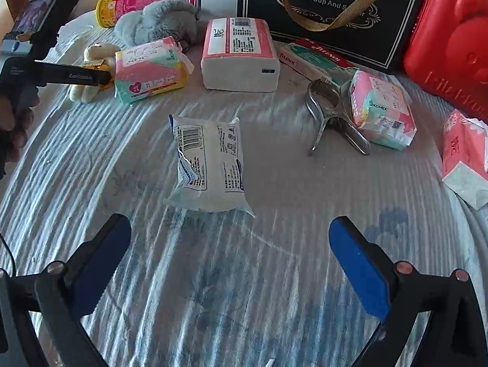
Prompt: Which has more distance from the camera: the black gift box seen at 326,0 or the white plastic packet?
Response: black gift box

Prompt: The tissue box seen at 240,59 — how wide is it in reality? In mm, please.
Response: 84

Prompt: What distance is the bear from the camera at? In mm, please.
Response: 296

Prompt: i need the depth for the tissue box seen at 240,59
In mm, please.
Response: 253

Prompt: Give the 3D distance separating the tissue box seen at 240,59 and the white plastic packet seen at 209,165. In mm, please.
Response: 129

